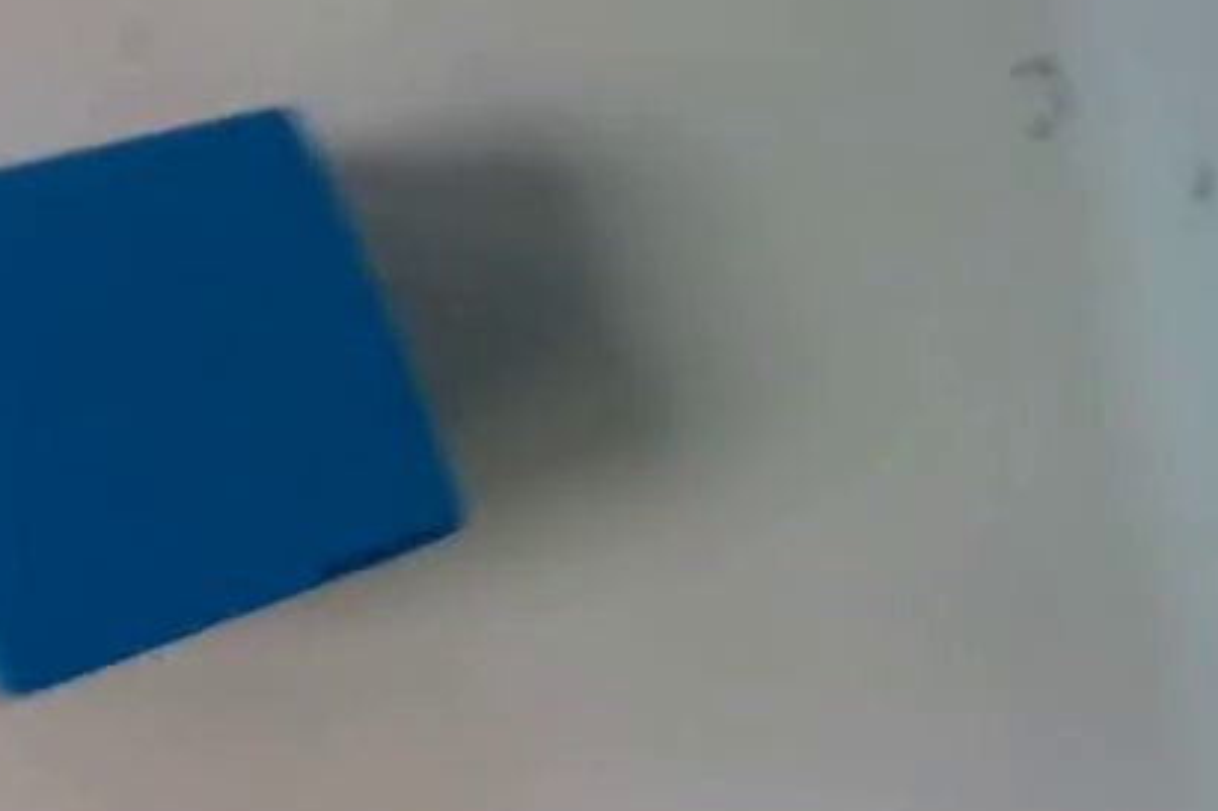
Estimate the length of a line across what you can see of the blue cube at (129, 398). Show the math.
Actual span ≈ 5.0 cm
Endpoints: (42, 161), (212, 624)
Span in pixels = √((212 − 42)² + (624 − 161)²) = 493 px
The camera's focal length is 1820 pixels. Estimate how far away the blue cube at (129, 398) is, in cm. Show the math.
Depth = focal length × actual span ÷ span in pixels = 1820 × 5.0 ÷ 493 = 18.5 cm
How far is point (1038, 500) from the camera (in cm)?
31.4
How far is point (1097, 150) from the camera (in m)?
0.33
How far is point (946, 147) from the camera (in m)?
0.31
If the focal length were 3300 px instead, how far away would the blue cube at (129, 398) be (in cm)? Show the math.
Depth = focal length × actual span ÷ span in pixels = 3300 × 5.0 ÷ 493 = 33.5 cm
